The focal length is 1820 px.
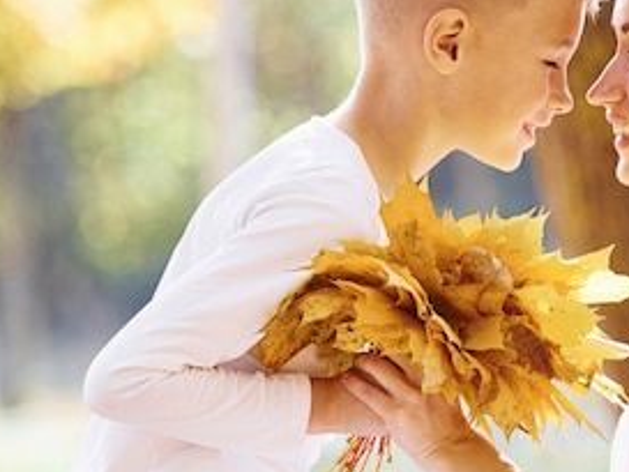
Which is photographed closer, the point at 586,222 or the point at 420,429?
the point at 420,429

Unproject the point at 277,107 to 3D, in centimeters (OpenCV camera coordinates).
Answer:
(-55, -193, 2726)

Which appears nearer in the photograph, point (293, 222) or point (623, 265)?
point (293, 222)

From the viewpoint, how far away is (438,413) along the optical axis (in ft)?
8.13

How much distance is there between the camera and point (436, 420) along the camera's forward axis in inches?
97.6

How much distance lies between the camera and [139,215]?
28.5 m

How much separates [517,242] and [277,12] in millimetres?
24749

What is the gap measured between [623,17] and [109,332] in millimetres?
26613

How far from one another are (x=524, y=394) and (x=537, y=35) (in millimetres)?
689

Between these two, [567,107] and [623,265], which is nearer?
[567,107]

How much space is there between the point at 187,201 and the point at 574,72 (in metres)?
23.8

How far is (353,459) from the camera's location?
2763 mm

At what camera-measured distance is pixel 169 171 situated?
2809 cm

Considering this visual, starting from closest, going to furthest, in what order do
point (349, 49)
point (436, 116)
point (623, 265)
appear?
point (436, 116)
point (623, 265)
point (349, 49)

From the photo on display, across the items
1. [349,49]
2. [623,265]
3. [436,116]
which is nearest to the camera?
[436,116]

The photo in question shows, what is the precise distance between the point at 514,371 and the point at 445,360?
0.10 m

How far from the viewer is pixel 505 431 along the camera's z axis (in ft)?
7.80

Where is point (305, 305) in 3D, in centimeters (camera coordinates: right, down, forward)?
(-1, 9, 245)

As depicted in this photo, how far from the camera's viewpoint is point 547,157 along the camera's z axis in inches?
186

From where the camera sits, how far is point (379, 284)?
96.8 inches

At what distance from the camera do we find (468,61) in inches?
112

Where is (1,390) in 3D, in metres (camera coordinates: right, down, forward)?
(-4.25, 2.09, 24.92)

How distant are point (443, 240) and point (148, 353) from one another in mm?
428
